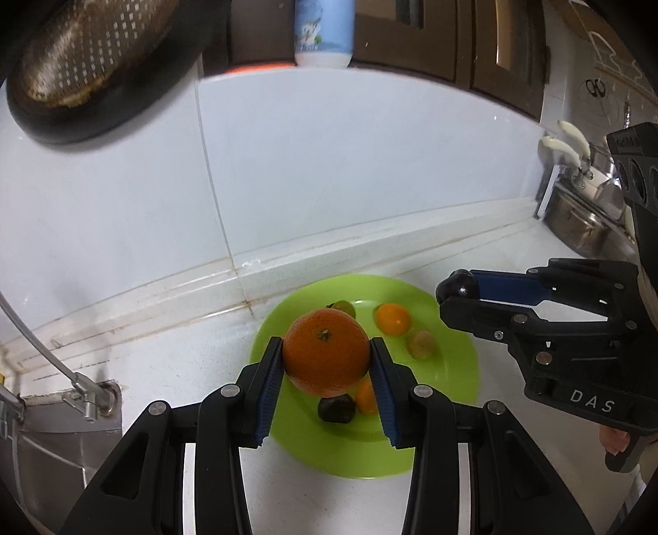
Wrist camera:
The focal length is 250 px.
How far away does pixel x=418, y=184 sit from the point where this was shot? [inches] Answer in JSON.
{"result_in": 11.7}
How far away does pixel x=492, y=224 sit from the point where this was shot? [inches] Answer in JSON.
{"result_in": 16.2}
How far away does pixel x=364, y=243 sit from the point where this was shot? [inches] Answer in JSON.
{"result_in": 12.1}
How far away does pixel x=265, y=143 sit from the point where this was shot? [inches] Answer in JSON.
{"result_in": 7.8}
